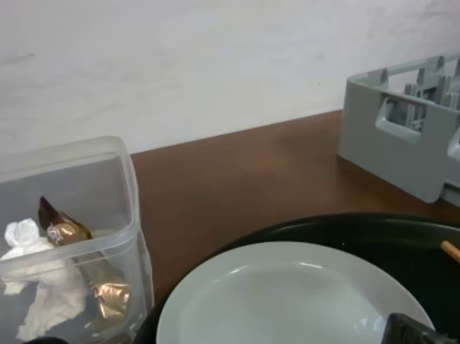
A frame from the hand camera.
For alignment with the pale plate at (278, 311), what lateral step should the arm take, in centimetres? right 6.7 centimetres
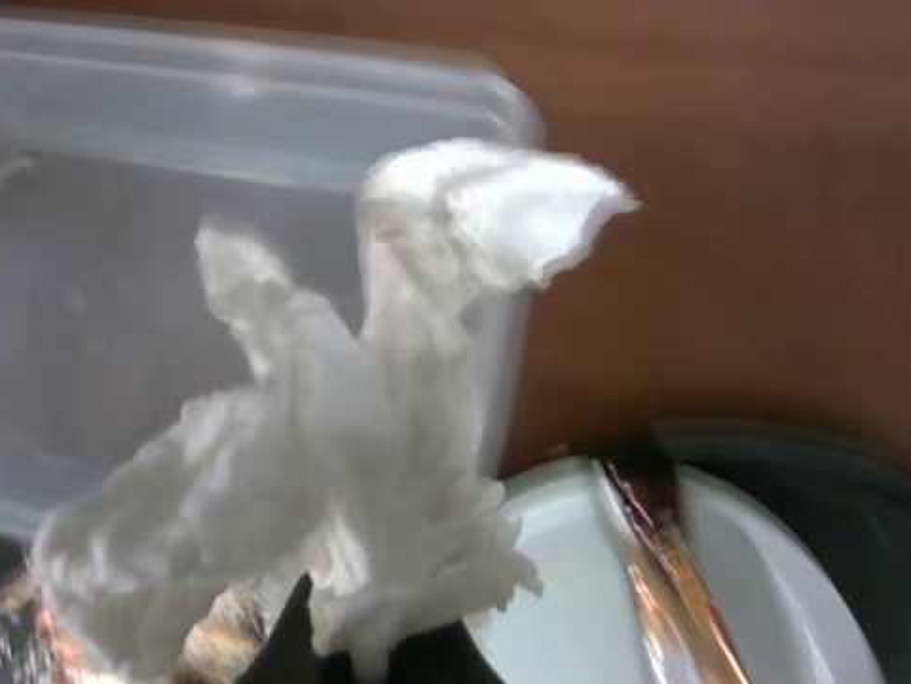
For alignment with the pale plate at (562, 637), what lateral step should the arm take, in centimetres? right 8.4 centimetres
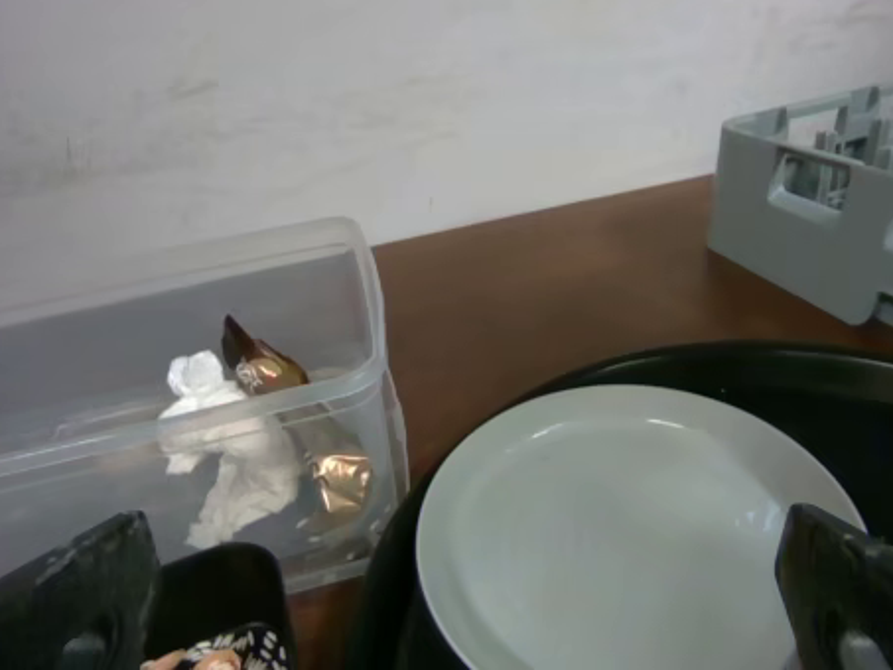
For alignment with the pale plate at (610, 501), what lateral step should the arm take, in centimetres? right 6.7 centimetres
